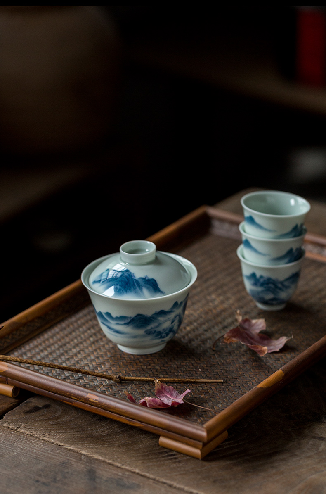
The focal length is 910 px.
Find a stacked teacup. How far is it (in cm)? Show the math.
Position in the image: (272, 246)
Edge pixels: (269, 310), (275, 191)
Size in pixels = sqrt((275 - 269)**2 + (310 - 191)**2) = 119 px
Actual size ~ 11.1 cm
Distance from the camera = focal length * actual size / size in pixels = 910 * 11.1 / 119 = 84.9 cm
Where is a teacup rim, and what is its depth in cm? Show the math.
Position in the image: (273, 193)
Edge pixels: (240, 200), (310, 206)
Size in pixels = sqrt((310 - 240)**2 + (206 - 200)**2) = 70 px
Actual size ~ 6.7 cm
Distance from the camera = focal length * actual size / size in pixels = 910 * 6.7 / 70 = 87.1 cm
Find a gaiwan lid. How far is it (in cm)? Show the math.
Position in the image: (138, 272)
Edge pixels: (90, 274), (187, 271)
Size in pixels = sqrt((187 - 90)**2 + (274 - 271)**2) = 97 px
Actual size ~ 8.1 cm
Distance from the camera = focal length * actual size / size in pixels = 910 * 8.1 / 97 = 76.0 cm
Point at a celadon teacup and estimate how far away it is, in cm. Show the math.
Position in the image: (274, 214)
Edge pixels: (243, 211), (305, 216)
Size in pixels = sqrt((305 - 243)**2 + (216 - 211)**2) = 62 px
Actual size ~ 5.8 cm
Distance from the camera = focal length * actual size / size in pixels = 910 * 5.8 / 62 = 85.1 cm
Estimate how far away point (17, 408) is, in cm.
74.5
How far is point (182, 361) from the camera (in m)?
0.78
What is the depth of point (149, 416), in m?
0.69
